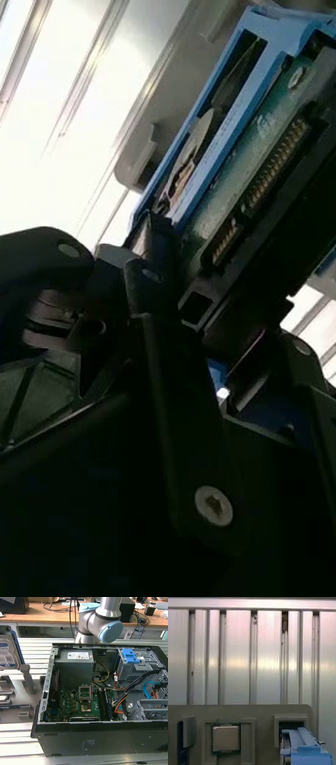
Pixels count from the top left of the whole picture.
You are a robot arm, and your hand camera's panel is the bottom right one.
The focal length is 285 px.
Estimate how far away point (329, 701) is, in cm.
36.5
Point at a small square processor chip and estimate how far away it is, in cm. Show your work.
Pixel: (225, 738)
Endpoints: (226, 724), (226, 752)
Size in the image = 752 − 724 = 28 px
True size ≈ 3.4 cm
Depth = focal length × true size / size in the image = 285 × 3.4 / 28 = 34.6 cm
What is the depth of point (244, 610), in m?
0.366
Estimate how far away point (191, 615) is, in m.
0.370
